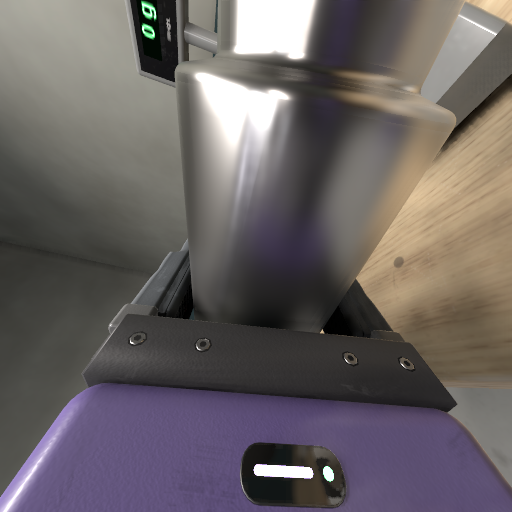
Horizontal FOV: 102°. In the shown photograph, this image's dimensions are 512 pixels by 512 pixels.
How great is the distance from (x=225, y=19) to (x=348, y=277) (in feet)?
0.23

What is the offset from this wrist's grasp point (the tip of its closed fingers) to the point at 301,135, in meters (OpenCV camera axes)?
(0.005, -0.023, -0.117)

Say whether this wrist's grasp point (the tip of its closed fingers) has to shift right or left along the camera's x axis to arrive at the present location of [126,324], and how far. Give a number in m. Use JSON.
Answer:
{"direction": "left", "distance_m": 0.041}

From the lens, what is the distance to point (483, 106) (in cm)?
15.6

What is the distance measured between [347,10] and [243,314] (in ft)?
0.24

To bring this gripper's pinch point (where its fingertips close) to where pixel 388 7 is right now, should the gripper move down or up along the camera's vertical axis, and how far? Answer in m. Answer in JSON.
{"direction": "up", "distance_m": 0.042}

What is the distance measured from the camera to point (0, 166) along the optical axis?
0.89m

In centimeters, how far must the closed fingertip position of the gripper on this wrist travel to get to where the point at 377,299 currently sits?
14.1

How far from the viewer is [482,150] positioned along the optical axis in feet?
0.49

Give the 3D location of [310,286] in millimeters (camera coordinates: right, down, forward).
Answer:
(16, 9, 62)

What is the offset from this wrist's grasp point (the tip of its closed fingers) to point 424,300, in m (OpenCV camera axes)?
(0.131, 0.034, 0.011)

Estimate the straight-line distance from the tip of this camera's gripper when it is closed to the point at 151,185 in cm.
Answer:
91.1

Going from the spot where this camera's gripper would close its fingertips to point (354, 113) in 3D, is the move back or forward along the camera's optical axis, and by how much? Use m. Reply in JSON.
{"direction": "back", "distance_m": 0.120}

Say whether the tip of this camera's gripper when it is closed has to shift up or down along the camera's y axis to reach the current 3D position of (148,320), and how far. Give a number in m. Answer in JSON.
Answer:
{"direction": "down", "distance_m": 0.018}

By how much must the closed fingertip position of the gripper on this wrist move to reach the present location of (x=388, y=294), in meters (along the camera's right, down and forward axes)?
(0.125, 0.035, 0.046)

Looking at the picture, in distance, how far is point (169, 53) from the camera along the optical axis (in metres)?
0.39

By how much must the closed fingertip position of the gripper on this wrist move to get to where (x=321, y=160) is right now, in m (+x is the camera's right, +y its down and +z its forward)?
(0.009, -0.019, -0.115)

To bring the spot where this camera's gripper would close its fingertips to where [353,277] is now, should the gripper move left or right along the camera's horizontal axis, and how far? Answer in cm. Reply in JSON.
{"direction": "right", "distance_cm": 3.0}

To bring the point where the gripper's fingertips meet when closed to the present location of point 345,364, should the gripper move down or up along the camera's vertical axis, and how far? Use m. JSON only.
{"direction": "down", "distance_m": 0.029}

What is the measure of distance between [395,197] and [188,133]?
5.1 centimetres
